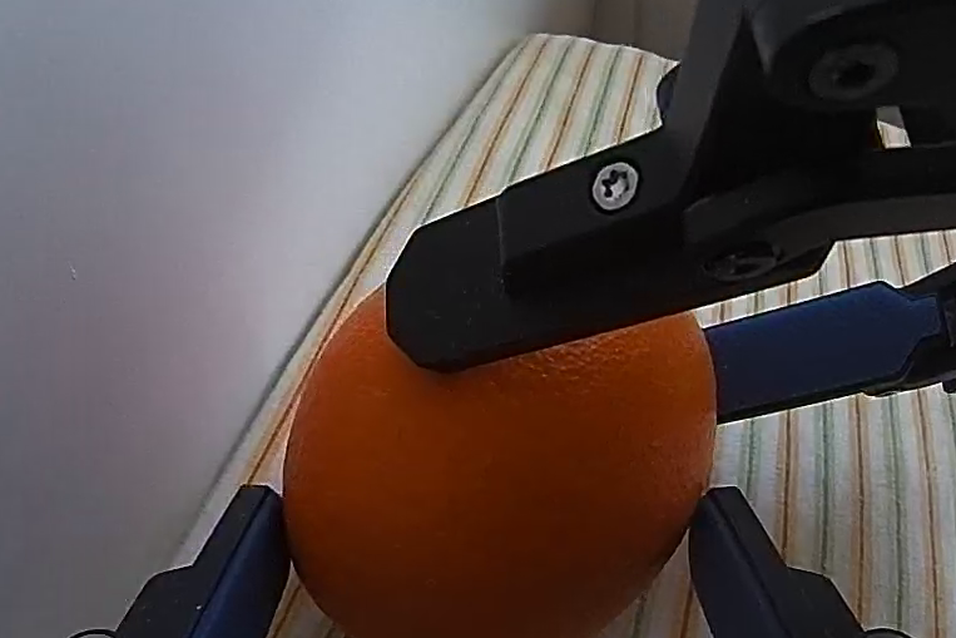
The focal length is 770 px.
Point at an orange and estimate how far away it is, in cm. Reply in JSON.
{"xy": [495, 508], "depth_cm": 9.5}
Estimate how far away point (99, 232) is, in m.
0.101
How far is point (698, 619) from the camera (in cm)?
12.9
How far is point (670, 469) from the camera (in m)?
0.102
